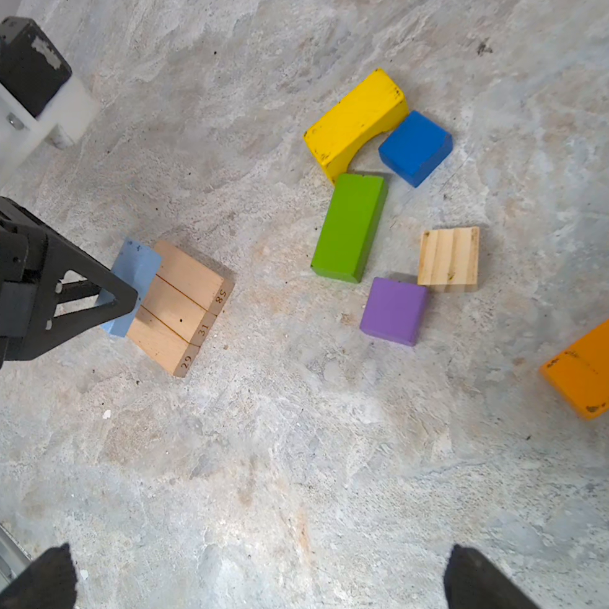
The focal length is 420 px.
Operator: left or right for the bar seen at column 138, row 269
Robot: left
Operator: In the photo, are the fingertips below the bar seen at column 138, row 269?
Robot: Yes.
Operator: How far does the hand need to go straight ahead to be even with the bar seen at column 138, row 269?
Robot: Around 8.8 in to go.
